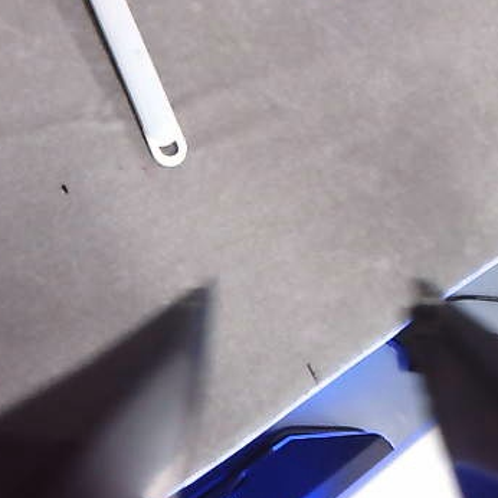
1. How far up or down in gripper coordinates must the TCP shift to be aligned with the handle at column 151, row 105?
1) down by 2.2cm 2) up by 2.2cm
1
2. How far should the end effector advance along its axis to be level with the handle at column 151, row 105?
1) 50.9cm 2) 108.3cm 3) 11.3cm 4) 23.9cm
4
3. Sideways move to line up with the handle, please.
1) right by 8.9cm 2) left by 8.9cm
2
